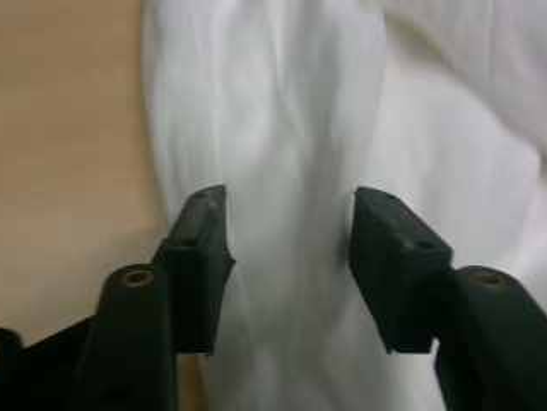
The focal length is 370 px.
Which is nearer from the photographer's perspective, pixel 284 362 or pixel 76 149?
pixel 284 362

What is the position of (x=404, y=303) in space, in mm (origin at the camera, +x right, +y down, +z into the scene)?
(27, 21, 79)

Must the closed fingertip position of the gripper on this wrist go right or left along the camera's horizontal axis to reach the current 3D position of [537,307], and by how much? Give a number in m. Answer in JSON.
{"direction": "right", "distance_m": 0.041}

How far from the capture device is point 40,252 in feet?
0.414

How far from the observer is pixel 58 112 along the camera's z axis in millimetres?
153

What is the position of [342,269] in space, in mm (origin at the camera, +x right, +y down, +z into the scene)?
(23, 21, 125)

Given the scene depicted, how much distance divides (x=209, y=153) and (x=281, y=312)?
7.1 centimetres

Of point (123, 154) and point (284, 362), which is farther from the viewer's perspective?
point (123, 154)

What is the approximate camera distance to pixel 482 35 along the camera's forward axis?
20.1 centimetres

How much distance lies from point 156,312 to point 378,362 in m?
0.075

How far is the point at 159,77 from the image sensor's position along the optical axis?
163 mm

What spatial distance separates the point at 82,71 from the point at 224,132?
7.3cm

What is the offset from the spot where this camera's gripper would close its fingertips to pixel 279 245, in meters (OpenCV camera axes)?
(-0.002, 0.007, 0.017)

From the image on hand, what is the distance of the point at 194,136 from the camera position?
0.153 m

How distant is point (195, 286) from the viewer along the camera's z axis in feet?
0.255

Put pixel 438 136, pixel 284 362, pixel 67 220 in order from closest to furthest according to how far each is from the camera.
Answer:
pixel 284 362, pixel 67 220, pixel 438 136

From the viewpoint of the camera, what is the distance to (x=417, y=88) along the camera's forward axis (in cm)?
19.0

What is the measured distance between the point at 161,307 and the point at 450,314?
0.179 ft

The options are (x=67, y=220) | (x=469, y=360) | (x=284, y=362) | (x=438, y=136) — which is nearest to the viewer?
(x=469, y=360)

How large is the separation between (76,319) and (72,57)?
0.121m

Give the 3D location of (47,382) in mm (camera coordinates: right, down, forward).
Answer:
(-39, 30, 61)

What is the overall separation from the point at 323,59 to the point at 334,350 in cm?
13.0

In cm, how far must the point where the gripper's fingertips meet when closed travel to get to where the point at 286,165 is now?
4.6

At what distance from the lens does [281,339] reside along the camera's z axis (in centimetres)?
11.1

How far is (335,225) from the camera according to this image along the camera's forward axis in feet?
0.442

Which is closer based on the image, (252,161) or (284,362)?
(284,362)

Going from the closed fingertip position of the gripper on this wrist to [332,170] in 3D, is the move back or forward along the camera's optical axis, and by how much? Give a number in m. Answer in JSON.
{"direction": "forward", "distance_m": 0.035}
